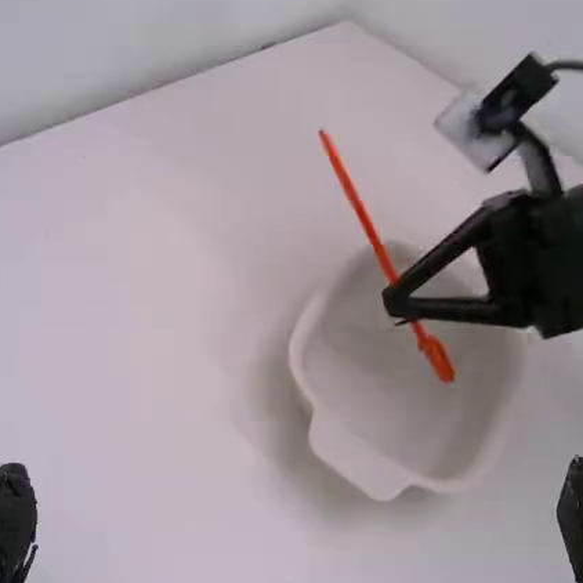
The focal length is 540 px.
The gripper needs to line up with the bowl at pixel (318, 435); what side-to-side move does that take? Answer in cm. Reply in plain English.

The lateral shift required before the jaws line up with the bowl at pixel (318, 435) is 1.1 centimeters to the right.

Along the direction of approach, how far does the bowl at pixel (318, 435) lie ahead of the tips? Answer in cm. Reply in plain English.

Along where the gripper points, the separation between its tips and the bowl at pixel (318, 435) is 15.4 centimeters.

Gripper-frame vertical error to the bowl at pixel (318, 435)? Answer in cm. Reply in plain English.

The TCP, moving up or down in the tool frame to center on the bowl at pixel (318, 435), needs to go 12.1 centimeters down.

